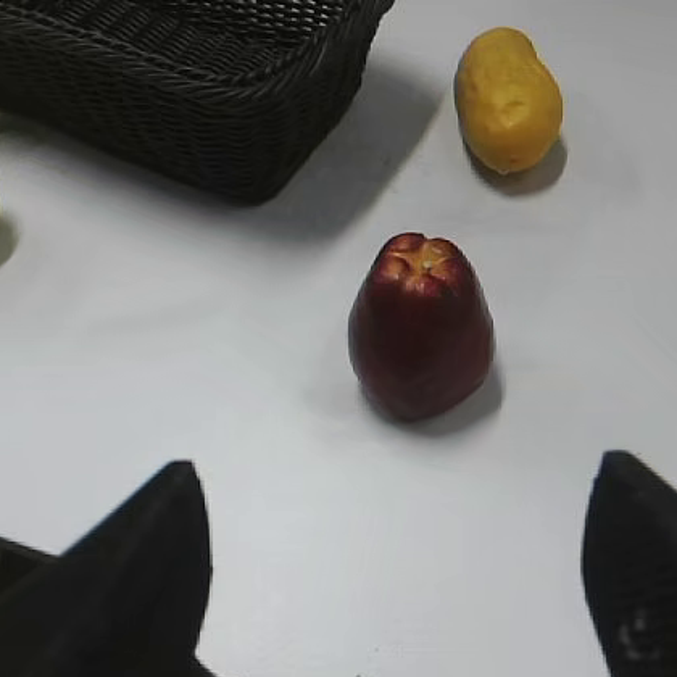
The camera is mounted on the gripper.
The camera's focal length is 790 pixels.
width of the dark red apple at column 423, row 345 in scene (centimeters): 7
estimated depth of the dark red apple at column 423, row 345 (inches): 13
